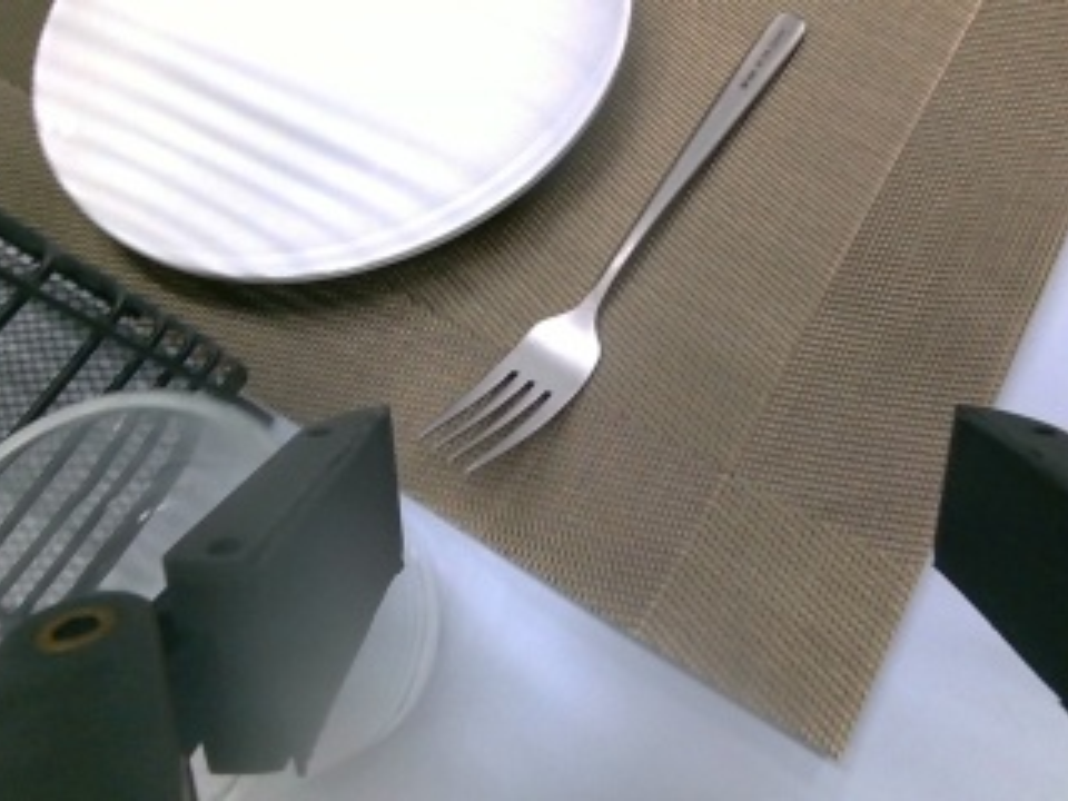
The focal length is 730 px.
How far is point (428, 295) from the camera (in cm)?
22.1
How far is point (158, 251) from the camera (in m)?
0.214
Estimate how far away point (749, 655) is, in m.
0.180
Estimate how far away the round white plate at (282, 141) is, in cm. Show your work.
Real size ≈ 17.1 cm
Edges: (41, 140), (572, 140)
Size in pixels = 572 − 41 = 531 px
Distance = focal length × real size ÷ size in pixels = 730 × 17.1 ÷ 531 = 23.5 cm
